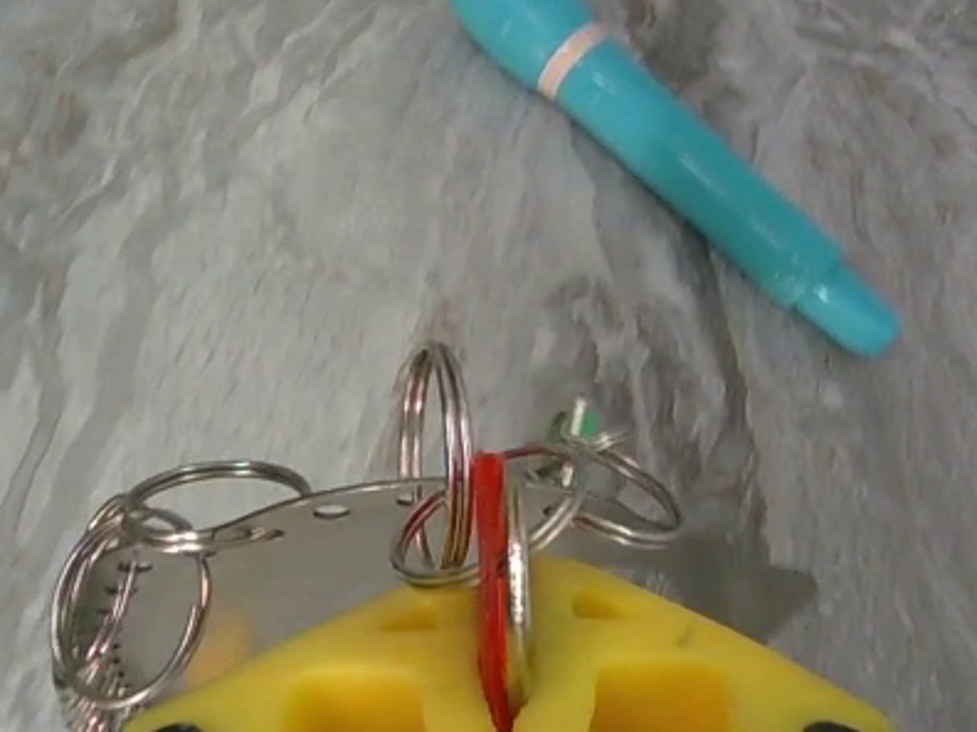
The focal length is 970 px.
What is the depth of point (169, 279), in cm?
34.6
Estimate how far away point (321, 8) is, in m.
0.436
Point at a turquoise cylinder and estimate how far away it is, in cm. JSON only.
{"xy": [662, 141], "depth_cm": 39.0}
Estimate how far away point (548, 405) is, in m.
0.349
